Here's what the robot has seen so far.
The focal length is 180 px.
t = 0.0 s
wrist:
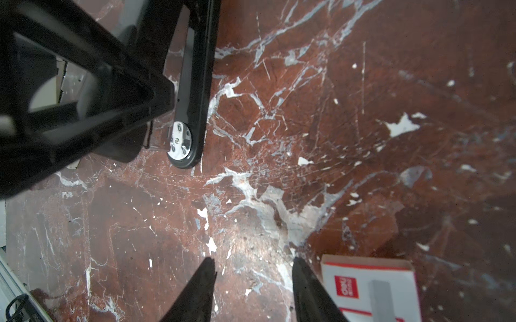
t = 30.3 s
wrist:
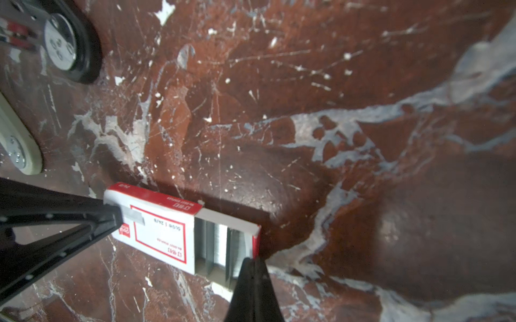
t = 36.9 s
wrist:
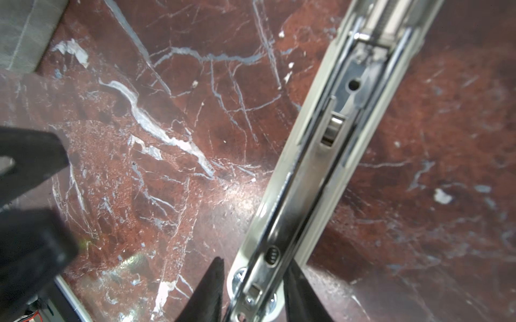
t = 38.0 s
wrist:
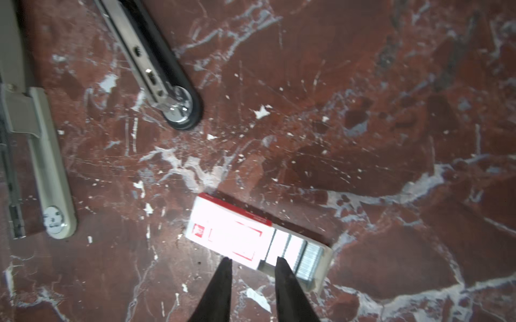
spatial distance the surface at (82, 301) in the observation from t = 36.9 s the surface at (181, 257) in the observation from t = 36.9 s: 17.3 centimetres
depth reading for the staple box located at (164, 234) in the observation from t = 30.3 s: 11.0 centimetres
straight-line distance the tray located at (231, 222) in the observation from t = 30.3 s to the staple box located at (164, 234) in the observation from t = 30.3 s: 4.6 centimetres
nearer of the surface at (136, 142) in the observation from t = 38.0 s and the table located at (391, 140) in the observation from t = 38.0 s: the table located at (391, 140) in the observation from t = 38.0 s
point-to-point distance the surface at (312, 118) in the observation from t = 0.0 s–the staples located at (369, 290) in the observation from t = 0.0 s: 8.7 centimetres
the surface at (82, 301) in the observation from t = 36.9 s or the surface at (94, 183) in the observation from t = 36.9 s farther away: the surface at (82, 301) in the observation from t = 36.9 s
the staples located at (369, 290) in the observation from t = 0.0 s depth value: 8.8 centimetres
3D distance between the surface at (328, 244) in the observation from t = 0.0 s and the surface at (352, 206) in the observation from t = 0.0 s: 2.5 centimetres
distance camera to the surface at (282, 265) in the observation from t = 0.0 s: 11.8 centimetres
